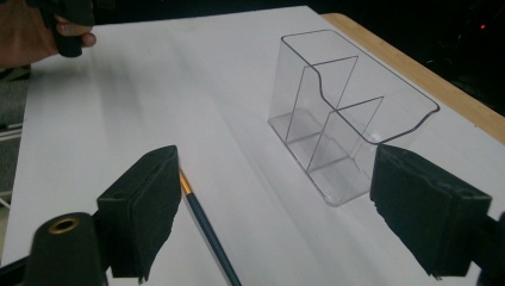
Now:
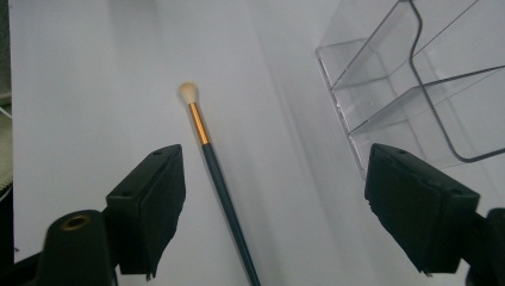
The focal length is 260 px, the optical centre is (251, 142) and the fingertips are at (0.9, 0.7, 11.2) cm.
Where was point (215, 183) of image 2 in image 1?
[200, 222]
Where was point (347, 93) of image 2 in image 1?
[298, 145]
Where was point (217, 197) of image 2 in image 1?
[201, 232]
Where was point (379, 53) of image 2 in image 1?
[308, 111]
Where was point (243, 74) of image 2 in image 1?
[213, 141]
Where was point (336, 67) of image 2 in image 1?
[284, 127]
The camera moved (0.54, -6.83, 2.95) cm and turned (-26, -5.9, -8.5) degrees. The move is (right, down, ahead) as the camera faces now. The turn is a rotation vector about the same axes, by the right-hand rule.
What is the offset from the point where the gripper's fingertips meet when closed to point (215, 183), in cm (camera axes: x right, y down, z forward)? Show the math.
Match in image 1: (200, 222)
Lens distortion: small
Without the rotation = (200, 222) rotated by (26, 5.9, 8.5) degrees = (227, 95)
Disparity in y = 95 − 183 = -88 px
Pixels from centre = 95 − 142 = -47 px
Depth = (focal length × move down − pixels from centre × move ahead) / disparity = (260 × (-6.83) − (-47) × 2.95) / (-88) = (-1775.8 − (-138.65)) / (-88) = -1637.15 / (-88) = 18.6 cm
Right of the camera = (x − centre x) × depth / focal length = (215 − 251) × 18.6 / 260 = -2.6 cm
Down from the camera = (y − centre y) × depth / focal length = (183 − 142) × 18.6 / 260 = 2.9 cm
Offset = (right, down, depth) − fingertips = (-2.6, 2.9, 18.6) − (0.9, 0.7, 11.2) = (-3.5, 2.2, 7.4) cm
Between the fingers? no
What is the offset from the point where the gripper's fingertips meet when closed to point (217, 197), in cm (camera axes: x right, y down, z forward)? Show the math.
Match in image 1: (201, 232)
Lens distortion: small
Without the rotation = (201, 232) rotated by (26, 5.9, 8.5) degrees = (227, 105)
Disparity in y = 105 − 197 = -92 px
Pixels from centre = 105 − 142 = -37 px
Depth = (focal length × move down − pixels from centre × move ahead) / disparity = (260 × (-6.83) − (-37) × 2.95) / (-92) = (-1775.8 − (-109.15)) / (-92) = -1666.65 / (-92) = 18.1 cm
Right of the camera = (x − centre x) × depth / focal length = (217 − 251) × 18.1 / 260 = -2.4 cm
Down from the camera = (y − centre y) × depth / focal length = (197 − 142) × 18.1 / 260 = 3.8 cm
Offset = (right, down, depth) − fingertips = (-2.4, 3.8, 18.1) − (0.9, 0.7, 11.2) = (-3.3, 3.1, 6.9) cm
Between the fingers? no
